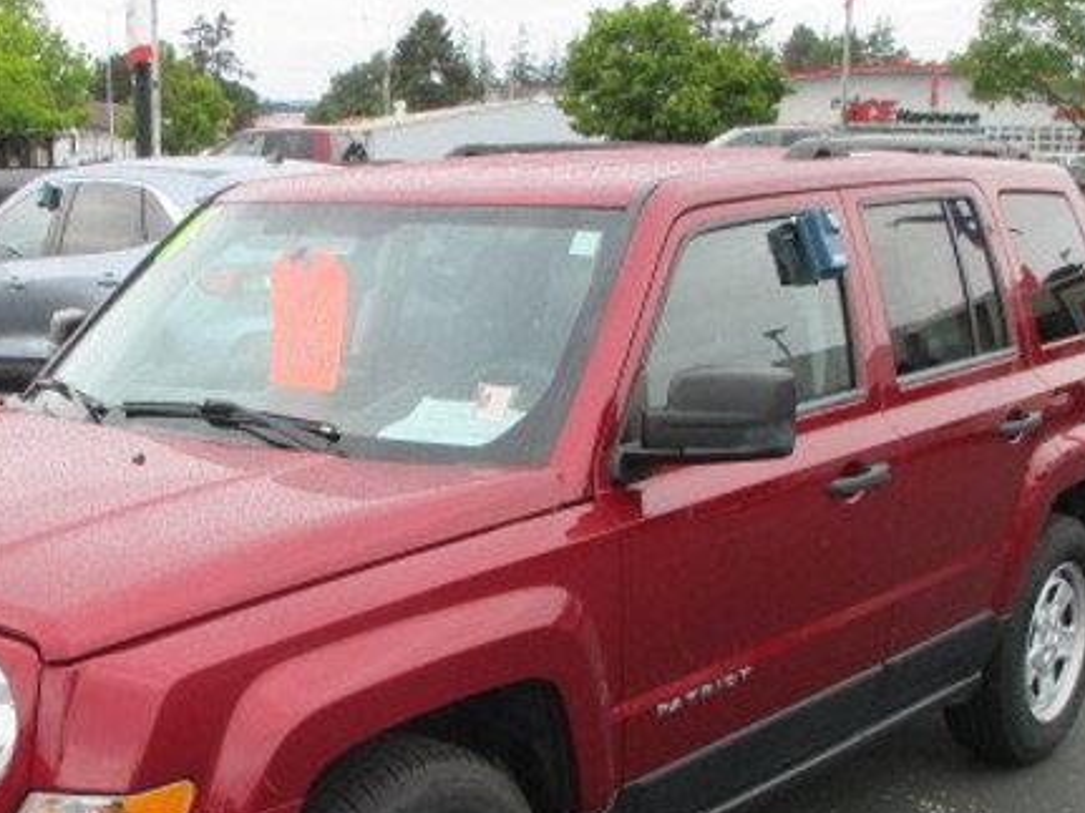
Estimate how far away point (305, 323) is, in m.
3.855
